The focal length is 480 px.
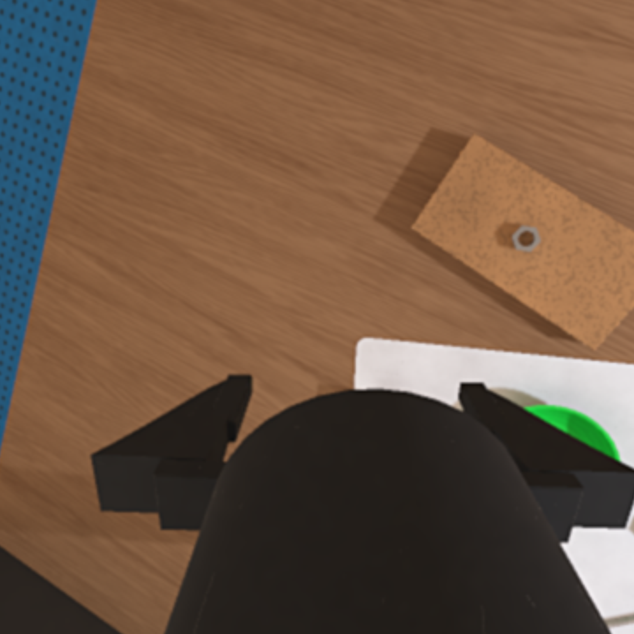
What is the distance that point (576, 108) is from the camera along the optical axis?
1.285 feet

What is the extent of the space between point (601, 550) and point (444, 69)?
0.462 metres

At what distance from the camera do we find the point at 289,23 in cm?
45.9

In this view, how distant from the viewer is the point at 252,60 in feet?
1.562

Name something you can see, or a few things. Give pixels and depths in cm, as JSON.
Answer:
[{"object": "box", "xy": [567, 258], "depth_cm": 38.5}, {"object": "nut", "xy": [534, 243], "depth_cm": 38.2}]

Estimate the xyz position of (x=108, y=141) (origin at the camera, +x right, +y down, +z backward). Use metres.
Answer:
(-0.231, -0.193, -0.544)

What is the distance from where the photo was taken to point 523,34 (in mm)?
397

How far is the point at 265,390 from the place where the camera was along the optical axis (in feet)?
1.729

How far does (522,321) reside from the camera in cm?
42.9

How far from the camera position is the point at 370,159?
17.81 inches

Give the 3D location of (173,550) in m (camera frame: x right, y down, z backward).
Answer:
(-0.184, 0.302, -0.607)

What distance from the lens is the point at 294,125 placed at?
472mm
